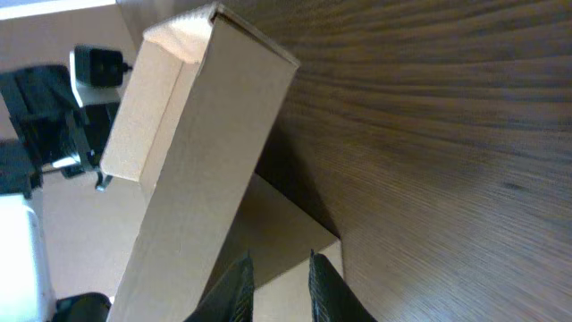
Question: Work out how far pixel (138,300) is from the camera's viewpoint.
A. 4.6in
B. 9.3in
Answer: A

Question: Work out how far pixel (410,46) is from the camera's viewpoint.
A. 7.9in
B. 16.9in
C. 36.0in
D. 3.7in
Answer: D

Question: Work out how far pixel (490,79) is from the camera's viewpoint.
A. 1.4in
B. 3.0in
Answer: B

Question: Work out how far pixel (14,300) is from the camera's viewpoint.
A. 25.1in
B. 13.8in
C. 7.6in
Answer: B

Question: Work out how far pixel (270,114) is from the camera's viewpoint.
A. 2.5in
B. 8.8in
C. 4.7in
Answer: C

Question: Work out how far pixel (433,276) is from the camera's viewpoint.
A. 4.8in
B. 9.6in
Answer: A

